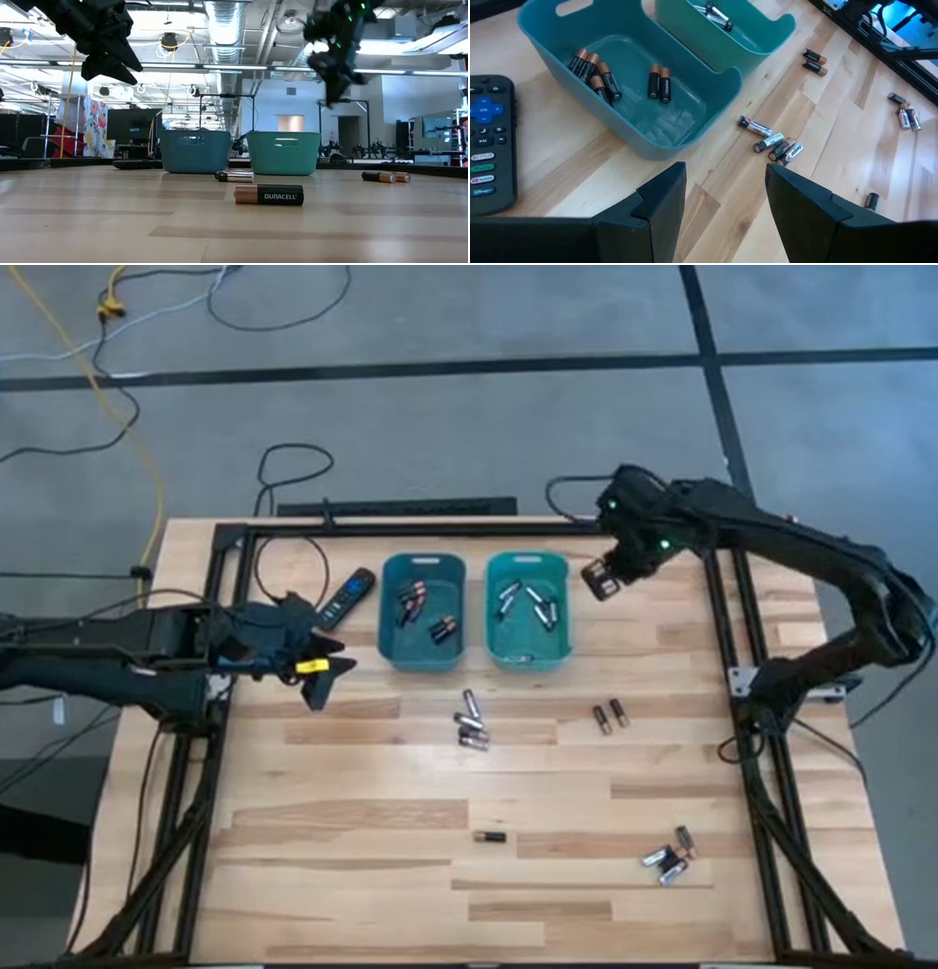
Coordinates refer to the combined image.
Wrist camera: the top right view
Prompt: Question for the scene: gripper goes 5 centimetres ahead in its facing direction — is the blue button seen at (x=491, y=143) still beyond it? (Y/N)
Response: Y

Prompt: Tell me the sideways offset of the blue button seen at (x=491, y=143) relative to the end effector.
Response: 20.2 centimetres left

